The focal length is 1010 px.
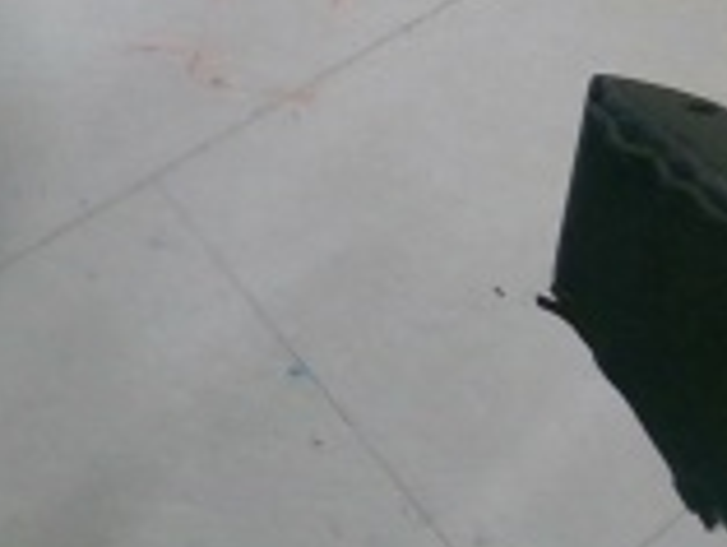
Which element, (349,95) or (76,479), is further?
(349,95)

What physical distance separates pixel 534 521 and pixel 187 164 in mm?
79

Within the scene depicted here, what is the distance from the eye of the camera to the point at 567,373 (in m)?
0.164

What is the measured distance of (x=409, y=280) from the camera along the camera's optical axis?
0.168m

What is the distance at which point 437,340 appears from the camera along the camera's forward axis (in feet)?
0.536

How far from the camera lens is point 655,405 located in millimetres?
101

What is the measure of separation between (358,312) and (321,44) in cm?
5.5

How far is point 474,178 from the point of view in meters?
0.178

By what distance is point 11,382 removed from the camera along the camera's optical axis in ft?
0.488

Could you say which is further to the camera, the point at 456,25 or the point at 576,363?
the point at 456,25

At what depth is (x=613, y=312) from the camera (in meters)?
0.106

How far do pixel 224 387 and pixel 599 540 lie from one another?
5.8cm

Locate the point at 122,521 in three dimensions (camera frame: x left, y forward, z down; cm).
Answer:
(3.5, 14.2, 3.6)

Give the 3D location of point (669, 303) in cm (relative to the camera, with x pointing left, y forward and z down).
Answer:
(-2.7, 9.7, 0.3)

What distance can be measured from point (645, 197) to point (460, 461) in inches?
2.66

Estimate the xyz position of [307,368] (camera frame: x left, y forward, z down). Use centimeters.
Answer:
(0.9, 15.8, 1.5)

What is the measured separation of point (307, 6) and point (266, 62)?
0.016 meters

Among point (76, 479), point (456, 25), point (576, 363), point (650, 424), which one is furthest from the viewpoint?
point (456, 25)

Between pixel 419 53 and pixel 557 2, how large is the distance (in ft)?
0.098

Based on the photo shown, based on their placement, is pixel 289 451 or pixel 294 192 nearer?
pixel 289 451

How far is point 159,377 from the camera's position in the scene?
0.153 metres

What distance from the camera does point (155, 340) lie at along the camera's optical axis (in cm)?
15.6

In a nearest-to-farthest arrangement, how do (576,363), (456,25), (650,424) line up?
1. (650,424)
2. (576,363)
3. (456,25)
